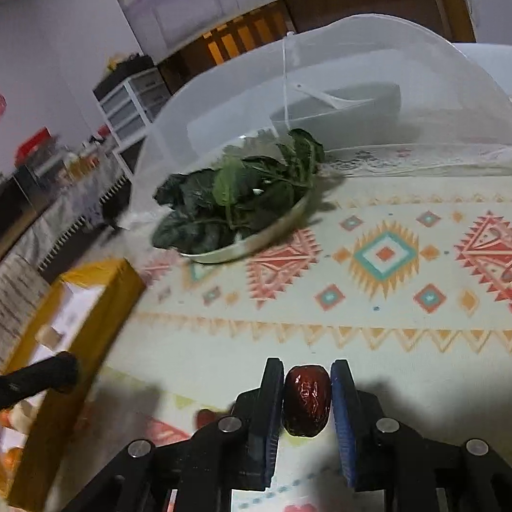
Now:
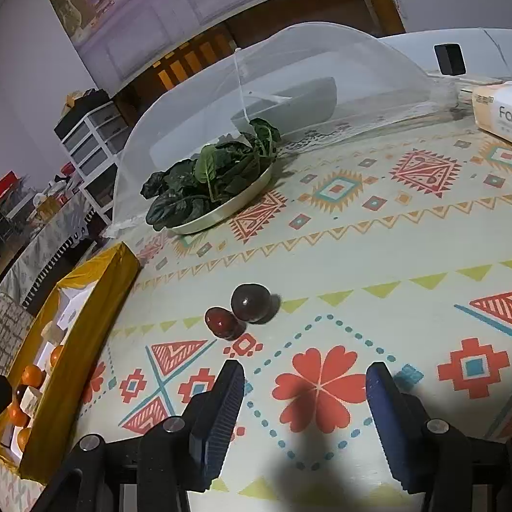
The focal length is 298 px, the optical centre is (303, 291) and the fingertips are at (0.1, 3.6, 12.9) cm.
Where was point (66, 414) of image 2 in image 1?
[53, 446]
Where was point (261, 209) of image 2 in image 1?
[287, 256]
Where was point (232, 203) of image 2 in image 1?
[251, 241]
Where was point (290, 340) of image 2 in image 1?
[286, 485]
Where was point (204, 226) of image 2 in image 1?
[217, 259]
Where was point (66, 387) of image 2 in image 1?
[55, 414]
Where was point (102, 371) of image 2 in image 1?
[89, 413]
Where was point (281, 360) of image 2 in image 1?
[271, 504]
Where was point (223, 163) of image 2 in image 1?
[247, 188]
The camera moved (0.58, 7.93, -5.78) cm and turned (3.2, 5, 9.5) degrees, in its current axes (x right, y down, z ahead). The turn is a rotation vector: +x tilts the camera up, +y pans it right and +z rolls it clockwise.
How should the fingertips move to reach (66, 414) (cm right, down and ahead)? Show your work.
Same point in image 1: (53, 446)
Lens distortion: too large to triangulate
Depth by eye ≈ 20.2 cm
Right of the camera ≈ -23.1 cm
Down from the camera ≈ 12.0 cm
From the fingertips = (right, down, depth) − fingertips = (-23.1, 12.0, 20.2) − (0.1, 3.6, 12.9) = (-23.2, 8.4, 7.3) cm
Would closing now pinch that exact spot? no
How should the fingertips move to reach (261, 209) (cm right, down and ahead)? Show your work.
Same point in image 1: (287, 256)
Lens distortion: small
Without the rotation = (287, 256) rotated by (-3.2, -5, -9.5) degrees = (257, 278)
Shift in y = 278 − 209 = 69 px
Pixels from centre = 278 − 291 = -13 px
Depth = (focal length × move down − pixels from centre × move ahead) / shift = (298 × 7.93 − (-13) × (-5.78)) / 69 = (2363.14 − 75.14) / 69 = 2288 / 69 = 33.2 cm
Right of the camera ≈ -4.8 cm
Down from the camera ≈ -9.4 cm
From the fingertips = (right, down, depth) − fingertips = (-4.8, -9.4, 33.2) − (0.1, 3.6, 12.9) = (-4.9, -13.0, 20.3) cm
Would closing now pinch that exact spot? no
